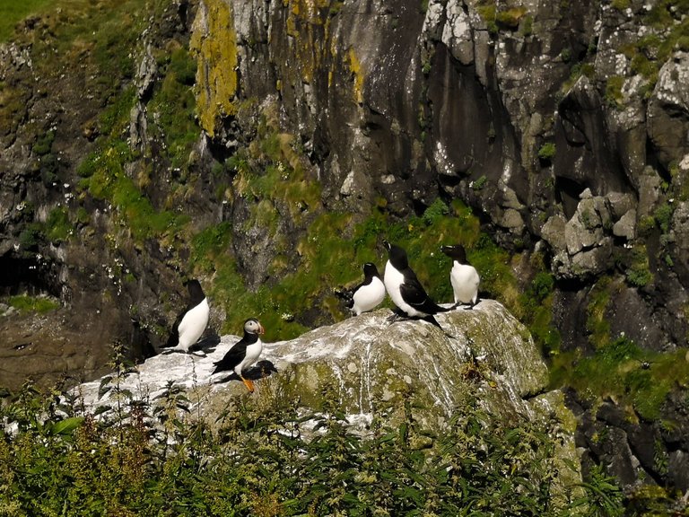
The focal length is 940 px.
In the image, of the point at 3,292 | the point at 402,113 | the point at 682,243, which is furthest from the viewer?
the point at 3,292

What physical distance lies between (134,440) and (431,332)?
10195 mm

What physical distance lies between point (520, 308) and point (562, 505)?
42.6 feet

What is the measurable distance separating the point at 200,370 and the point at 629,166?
925 centimetres

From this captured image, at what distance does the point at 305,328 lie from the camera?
24.5m

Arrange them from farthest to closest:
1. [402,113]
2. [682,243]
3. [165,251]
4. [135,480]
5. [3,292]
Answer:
[3,292] → [165,251] → [402,113] → [682,243] → [135,480]

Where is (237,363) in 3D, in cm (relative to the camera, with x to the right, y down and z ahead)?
(-175, 172, 1536)

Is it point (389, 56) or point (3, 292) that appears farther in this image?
point (3, 292)

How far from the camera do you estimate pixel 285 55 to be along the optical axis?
28078 millimetres

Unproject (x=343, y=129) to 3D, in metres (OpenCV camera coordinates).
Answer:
(-0.04, -3.51, 25.59)

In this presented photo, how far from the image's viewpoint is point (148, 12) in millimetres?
39844

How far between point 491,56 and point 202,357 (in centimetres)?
961

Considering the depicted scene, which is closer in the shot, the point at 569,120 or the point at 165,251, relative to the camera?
the point at 569,120

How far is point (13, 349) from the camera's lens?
34094 millimetres

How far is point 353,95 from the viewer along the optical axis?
82.6ft

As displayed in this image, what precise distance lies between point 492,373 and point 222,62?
53.1ft

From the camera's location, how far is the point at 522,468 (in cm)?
796

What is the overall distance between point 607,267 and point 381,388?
5.80 meters

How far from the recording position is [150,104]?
35.5 metres

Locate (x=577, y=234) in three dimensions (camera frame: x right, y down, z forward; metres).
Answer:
(4.75, -0.49, 19.17)

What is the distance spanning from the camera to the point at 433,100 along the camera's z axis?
23.0 metres

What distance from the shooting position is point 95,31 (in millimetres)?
41094

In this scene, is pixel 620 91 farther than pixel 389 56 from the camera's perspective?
No
